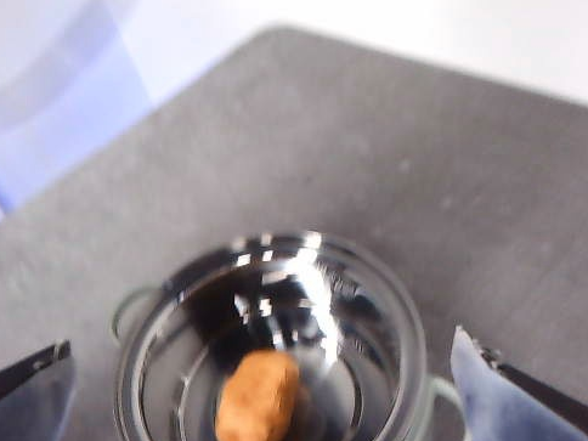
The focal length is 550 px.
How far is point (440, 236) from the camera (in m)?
0.61
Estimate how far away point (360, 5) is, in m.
0.84
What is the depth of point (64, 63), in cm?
144.0
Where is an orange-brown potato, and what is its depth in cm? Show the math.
Position in the image: (260, 394)
Edge pixels: (222, 397), (290, 414)
Apparent size = √((290 - 222)² + (414 - 397)²) = 70 px
Physical size ≈ 5.5 cm
Depth = focal length × physical size / apparent size = 550 × 5.5 / 70 = 43.2 cm
